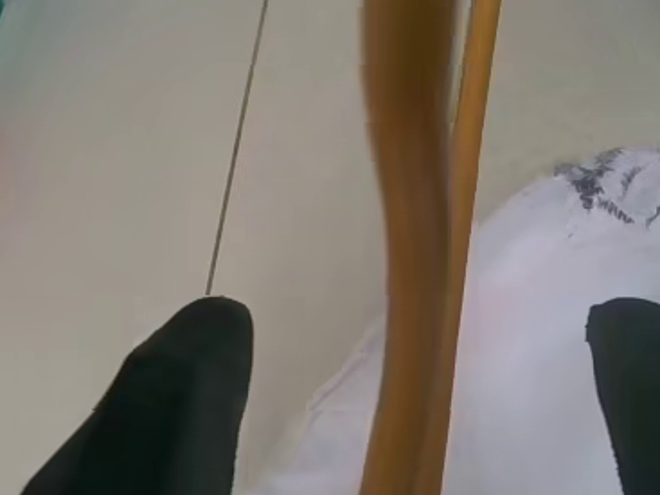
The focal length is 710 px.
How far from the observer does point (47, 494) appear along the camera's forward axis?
2.63 inches

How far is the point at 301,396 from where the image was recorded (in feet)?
0.89

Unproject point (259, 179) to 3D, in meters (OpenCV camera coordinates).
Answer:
(-0.034, -0.033, 0.350)

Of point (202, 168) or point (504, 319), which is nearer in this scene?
point (504, 319)

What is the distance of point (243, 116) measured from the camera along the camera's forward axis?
38.4 cm

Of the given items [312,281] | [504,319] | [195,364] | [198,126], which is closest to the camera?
[195,364]

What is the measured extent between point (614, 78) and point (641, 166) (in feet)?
0.27

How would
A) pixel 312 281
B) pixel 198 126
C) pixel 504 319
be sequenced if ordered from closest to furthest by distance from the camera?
pixel 504 319, pixel 312 281, pixel 198 126

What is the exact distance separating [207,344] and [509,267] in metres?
0.17

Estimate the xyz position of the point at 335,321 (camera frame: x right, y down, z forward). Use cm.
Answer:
(0.2, 3.0, 28.8)

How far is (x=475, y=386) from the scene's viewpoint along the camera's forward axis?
22.5 centimetres

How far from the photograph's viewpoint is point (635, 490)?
0.08 metres

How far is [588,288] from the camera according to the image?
0.23 metres

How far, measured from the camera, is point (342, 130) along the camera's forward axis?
1.158ft

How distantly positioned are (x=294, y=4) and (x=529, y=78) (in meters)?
0.16

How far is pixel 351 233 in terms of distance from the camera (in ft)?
1.03

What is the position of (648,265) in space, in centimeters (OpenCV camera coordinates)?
(10.6, 0.6, 23.2)

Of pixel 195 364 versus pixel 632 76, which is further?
pixel 632 76

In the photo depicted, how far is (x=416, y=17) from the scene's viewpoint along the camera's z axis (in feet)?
0.23

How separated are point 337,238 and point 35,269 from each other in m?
0.16

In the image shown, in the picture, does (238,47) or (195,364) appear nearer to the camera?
(195,364)

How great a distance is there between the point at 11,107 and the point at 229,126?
166 millimetres

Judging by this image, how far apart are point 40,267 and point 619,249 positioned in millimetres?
274
